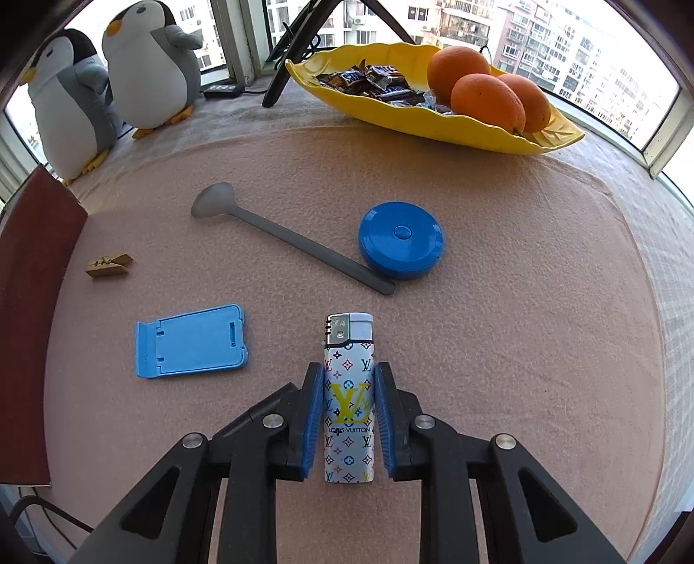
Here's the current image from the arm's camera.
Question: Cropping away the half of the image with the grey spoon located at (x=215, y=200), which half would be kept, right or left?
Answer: right

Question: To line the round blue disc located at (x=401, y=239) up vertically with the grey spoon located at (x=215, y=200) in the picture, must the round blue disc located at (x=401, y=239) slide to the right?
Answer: no

